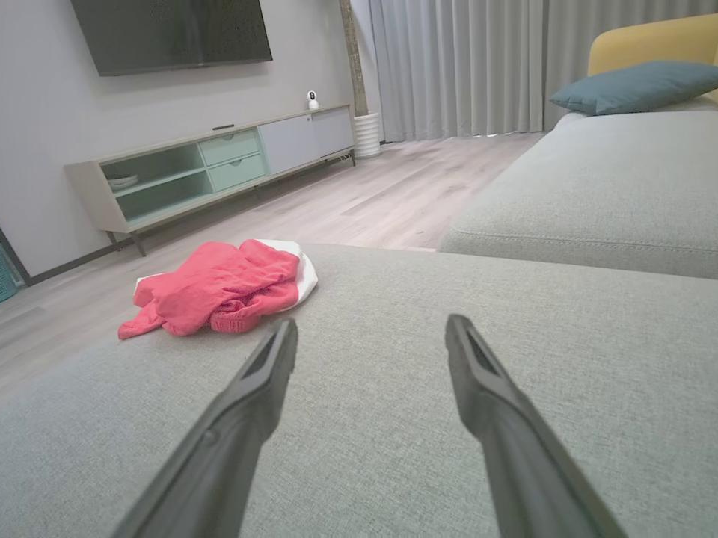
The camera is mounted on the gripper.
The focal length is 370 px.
Query: How far into the scene is the surface at (x=82, y=509), counting from the camera? [meters] A rough figure will do.
Result: 0.2
Query: Which of the surface at (x=437, y=508) or the surface at (x=368, y=215) is the shorter distance from the camera?
Result: surface at (x=437, y=508)
Query: Next: the surface at (x=61, y=465) or the surface at (x=48, y=297), which is closer to the camera?
Result: surface at (x=61, y=465)
Query: Guess how far the surface at (x=475, y=187) is from the lens. [meters] A rough figure will do.
Result: 2.1
Query: How far does the surface at (x=175, y=229) lie from the point of view of this shot? [meters] A rough figure will do.
Result: 2.4
